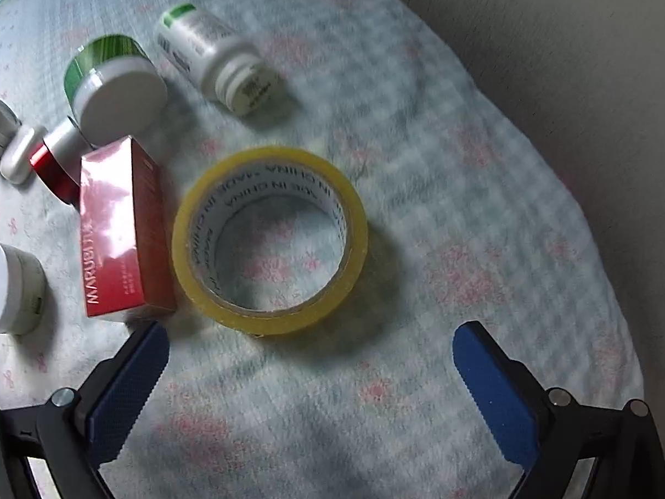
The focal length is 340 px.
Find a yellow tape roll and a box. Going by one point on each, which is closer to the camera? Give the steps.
Yellow tape roll: at (254, 174), depth ≈ 15.9 cm
Box: at (123, 246), depth ≈ 13.8 cm
Compare the depths: 13.8 < 15.9
Closer: box
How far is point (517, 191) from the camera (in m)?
0.173
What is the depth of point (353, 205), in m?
0.143
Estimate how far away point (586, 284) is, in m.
0.154
